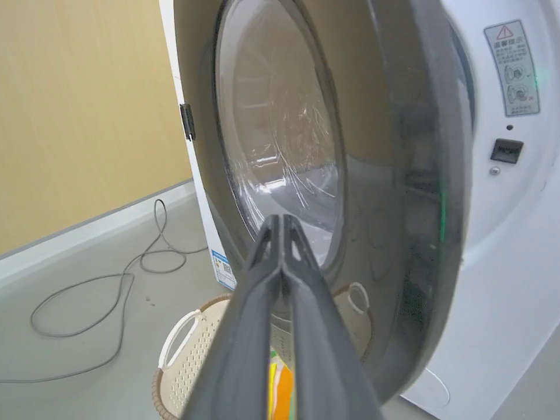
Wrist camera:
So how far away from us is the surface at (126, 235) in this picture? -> Approx. 1.037 m.
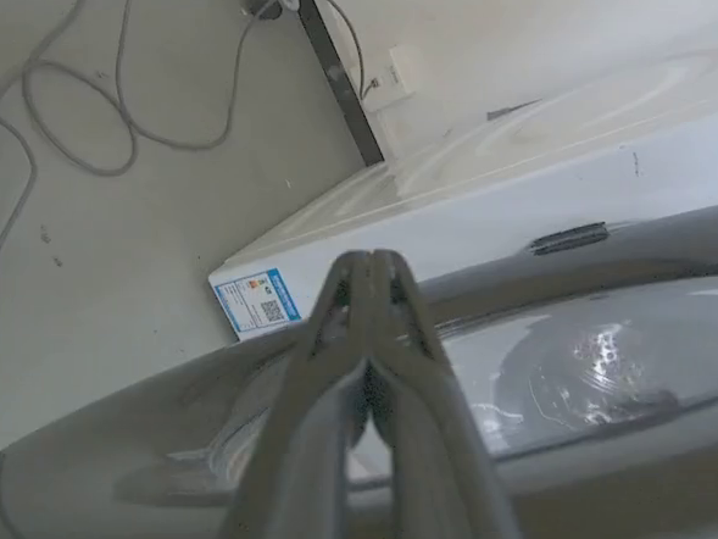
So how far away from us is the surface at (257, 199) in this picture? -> Approx. 0.890 m.
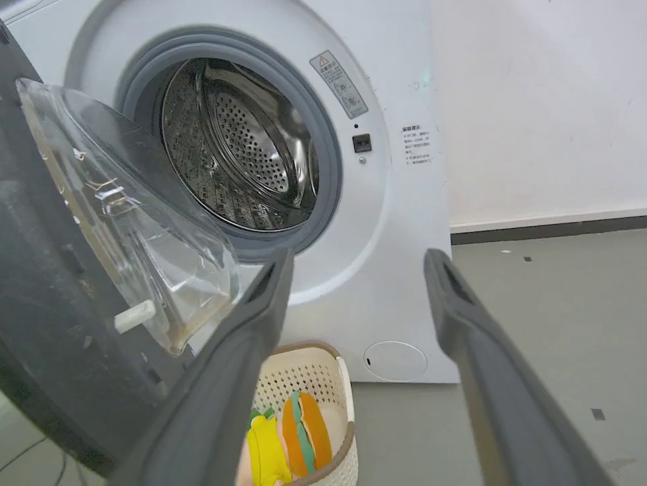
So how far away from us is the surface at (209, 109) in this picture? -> Approx. 0.861 m.
